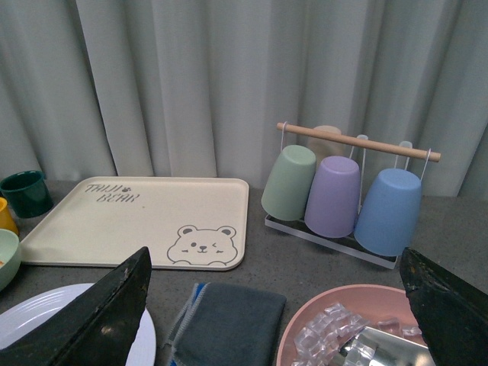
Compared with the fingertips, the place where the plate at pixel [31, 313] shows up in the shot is lower.
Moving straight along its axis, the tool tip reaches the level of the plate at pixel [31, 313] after 183 mm.
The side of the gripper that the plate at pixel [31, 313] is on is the left.
